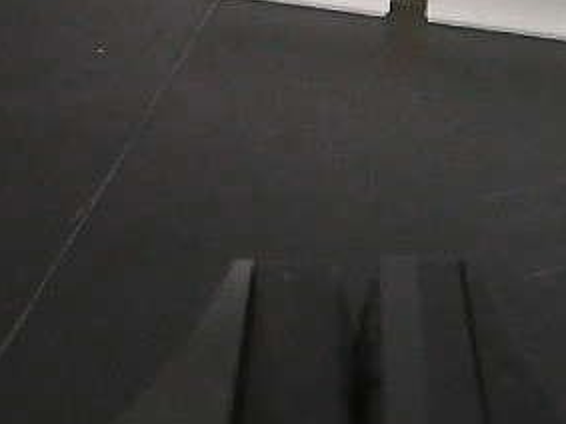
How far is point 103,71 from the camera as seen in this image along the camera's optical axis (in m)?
0.611

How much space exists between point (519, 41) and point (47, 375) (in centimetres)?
45.1

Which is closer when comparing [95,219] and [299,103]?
[95,219]

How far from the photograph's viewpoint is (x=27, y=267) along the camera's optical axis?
1.442 ft

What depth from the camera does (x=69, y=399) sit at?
0.375 m

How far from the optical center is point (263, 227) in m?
0.478

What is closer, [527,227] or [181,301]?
[181,301]

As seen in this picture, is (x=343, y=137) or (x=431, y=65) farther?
(x=431, y=65)

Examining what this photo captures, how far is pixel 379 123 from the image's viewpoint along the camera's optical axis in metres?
0.580

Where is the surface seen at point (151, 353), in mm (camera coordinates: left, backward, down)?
(50, -398, 53)

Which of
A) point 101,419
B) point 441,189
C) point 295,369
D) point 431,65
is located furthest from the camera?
point 431,65

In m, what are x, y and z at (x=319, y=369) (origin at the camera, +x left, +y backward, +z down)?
(-0.004, -0.097, 0.015)

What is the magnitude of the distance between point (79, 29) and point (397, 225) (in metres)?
0.290

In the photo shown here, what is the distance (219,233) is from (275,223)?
1.11 inches

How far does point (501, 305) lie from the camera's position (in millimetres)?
438

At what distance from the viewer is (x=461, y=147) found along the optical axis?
0.562 metres

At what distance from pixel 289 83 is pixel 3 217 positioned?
0.212 m

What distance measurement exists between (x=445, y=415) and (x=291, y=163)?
17.54 inches

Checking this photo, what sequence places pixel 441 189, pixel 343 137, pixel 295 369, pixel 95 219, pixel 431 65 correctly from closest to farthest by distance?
pixel 295 369 → pixel 95 219 → pixel 441 189 → pixel 343 137 → pixel 431 65

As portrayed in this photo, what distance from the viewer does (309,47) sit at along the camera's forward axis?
0.670 metres

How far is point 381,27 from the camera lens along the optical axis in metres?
0.709

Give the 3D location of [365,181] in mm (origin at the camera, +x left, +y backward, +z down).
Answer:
(-43, -523, -16)

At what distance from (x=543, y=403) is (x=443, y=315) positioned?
14 mm
